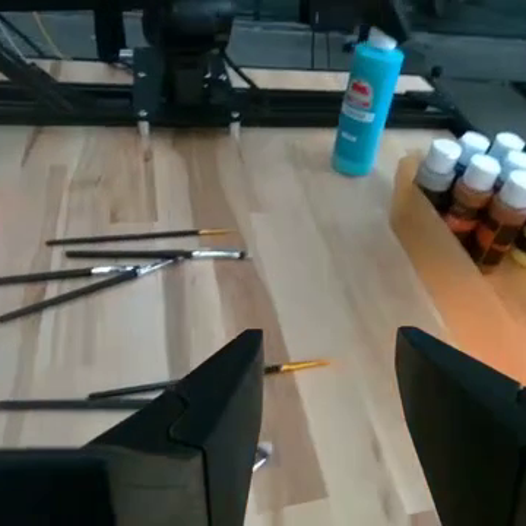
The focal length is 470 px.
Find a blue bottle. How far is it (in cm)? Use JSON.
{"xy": [368, 104], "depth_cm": 49.0}
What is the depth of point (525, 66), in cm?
350.0
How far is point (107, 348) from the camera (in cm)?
33.5
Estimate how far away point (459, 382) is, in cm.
7.5
